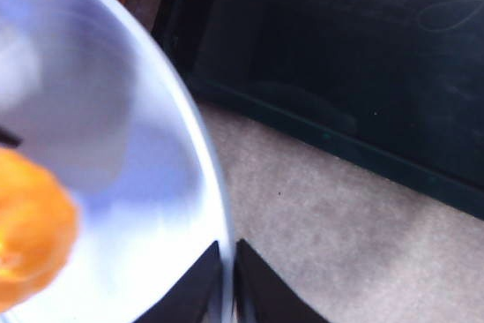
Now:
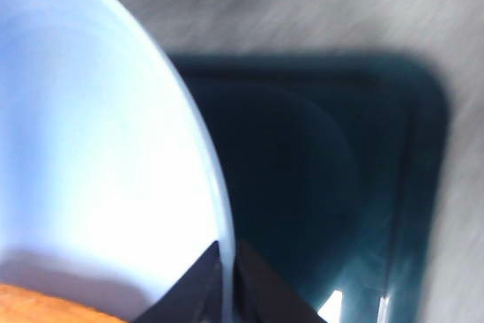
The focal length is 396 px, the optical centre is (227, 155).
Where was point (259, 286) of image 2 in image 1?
on the gripper
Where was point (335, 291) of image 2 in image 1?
out of view
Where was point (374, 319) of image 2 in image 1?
out of view
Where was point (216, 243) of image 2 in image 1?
on the gripper
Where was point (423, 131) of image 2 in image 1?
out of view
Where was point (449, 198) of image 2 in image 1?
out of view
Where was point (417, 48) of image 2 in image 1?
out of view
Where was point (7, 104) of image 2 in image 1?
out of view
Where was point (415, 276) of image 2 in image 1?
out of view
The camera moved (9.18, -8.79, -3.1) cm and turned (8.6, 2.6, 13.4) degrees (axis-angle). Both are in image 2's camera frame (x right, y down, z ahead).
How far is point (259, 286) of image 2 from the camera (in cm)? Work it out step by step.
Match in image 1: it moves with the camera, so can't triangulate
Depth by eye: about 8.9 cm
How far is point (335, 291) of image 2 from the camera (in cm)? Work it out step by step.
Match in image 1: out of view, so can't triangulate
Depth by eye: about 17.5 cm
